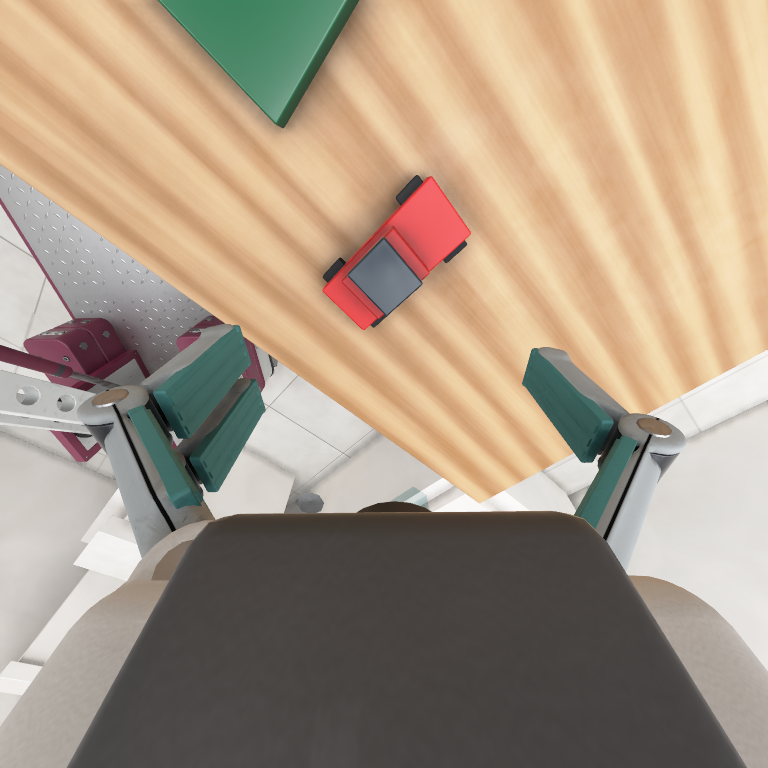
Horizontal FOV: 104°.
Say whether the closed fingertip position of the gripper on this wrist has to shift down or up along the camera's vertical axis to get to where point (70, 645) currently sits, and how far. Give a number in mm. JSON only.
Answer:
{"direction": "down", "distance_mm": 36}

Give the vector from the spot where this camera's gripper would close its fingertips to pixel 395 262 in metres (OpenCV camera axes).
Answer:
(0.007, -0.096, 0.121)

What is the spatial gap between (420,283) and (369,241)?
0.063 meters

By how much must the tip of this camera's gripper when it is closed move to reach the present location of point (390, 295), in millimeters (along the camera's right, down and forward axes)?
(4, -73, 137)

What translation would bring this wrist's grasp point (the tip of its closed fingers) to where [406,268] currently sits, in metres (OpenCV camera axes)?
(0.017, -0.092, 0.124)

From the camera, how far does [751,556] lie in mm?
1141

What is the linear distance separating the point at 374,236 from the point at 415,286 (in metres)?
0.061

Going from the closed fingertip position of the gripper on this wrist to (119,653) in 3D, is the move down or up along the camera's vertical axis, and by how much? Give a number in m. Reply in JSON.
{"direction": "down", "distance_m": 0.036}

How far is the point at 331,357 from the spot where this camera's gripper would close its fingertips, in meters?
0.249

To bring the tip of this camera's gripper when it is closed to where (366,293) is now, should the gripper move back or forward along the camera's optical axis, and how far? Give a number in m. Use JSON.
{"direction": "forward", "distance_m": 0.136}

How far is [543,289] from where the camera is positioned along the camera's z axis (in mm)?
323

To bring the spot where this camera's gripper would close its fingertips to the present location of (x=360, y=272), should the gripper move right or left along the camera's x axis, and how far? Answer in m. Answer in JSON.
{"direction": "left", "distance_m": 0.023}

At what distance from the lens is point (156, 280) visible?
84.9cm

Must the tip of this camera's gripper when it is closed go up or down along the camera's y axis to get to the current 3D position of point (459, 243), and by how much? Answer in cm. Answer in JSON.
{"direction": "up", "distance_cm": 12.2}

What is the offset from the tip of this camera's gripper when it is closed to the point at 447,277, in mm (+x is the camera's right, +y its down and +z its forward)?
(65, -106, 184)

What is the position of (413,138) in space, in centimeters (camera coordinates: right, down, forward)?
(2.5, -20.9, 25.3)

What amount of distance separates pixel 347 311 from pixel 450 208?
133mm

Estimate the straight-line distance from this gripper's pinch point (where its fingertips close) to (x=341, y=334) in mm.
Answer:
233

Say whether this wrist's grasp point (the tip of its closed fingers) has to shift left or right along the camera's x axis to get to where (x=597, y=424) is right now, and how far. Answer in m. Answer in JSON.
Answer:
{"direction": "right", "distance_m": 0.061}

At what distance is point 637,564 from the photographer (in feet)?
4.469
